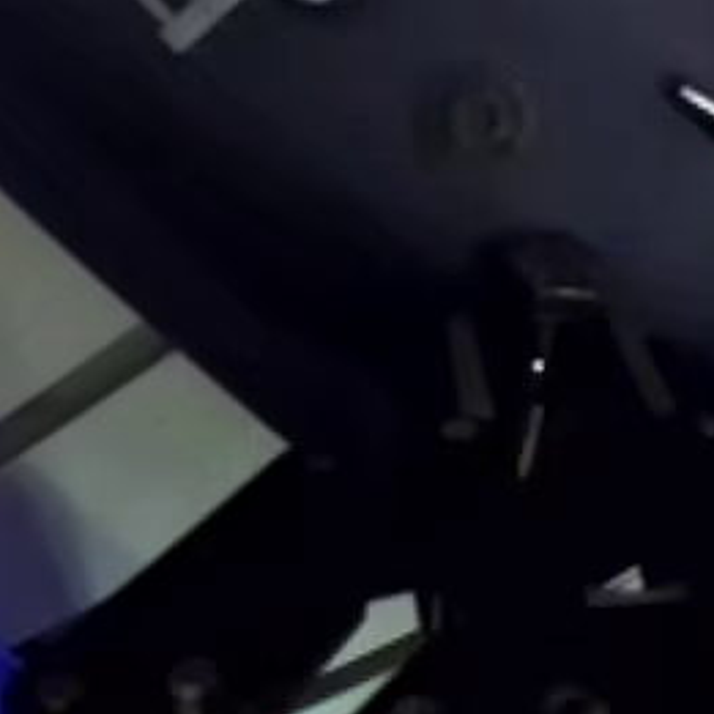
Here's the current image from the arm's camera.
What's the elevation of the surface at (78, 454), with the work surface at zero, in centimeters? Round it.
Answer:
0 cm
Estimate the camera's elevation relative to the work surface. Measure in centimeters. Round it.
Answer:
16 cm
